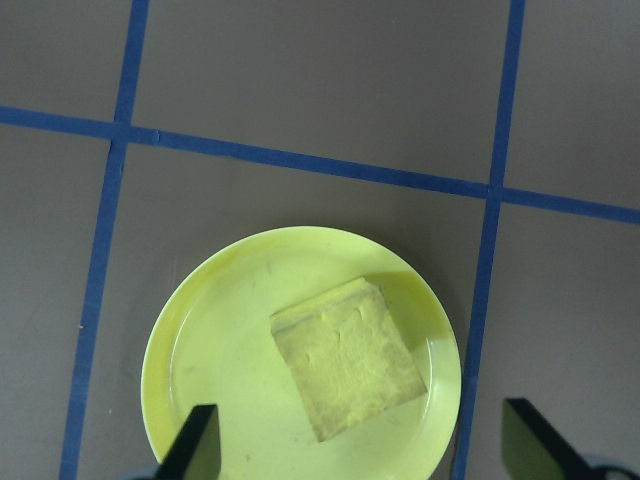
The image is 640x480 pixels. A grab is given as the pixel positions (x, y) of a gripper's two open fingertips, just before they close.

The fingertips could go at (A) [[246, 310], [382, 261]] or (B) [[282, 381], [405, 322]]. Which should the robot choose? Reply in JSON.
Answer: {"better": "B", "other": "slips"}

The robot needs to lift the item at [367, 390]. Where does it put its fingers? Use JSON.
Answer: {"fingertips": [[276, 379], [408, 318]]}

